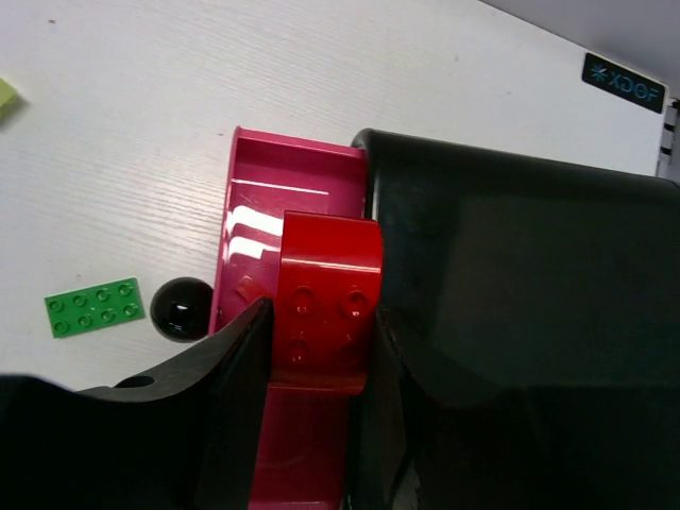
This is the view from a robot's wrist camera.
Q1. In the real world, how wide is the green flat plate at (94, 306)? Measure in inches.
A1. 1.3 inches.

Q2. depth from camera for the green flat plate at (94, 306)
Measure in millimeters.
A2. 313 millimeters.

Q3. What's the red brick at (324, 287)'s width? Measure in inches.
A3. 1.2 inches.

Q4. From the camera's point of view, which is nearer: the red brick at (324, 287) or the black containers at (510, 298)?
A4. The red brick.

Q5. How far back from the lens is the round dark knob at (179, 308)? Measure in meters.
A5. 0.185 meters.

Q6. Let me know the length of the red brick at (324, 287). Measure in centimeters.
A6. 5.7 centimeters.

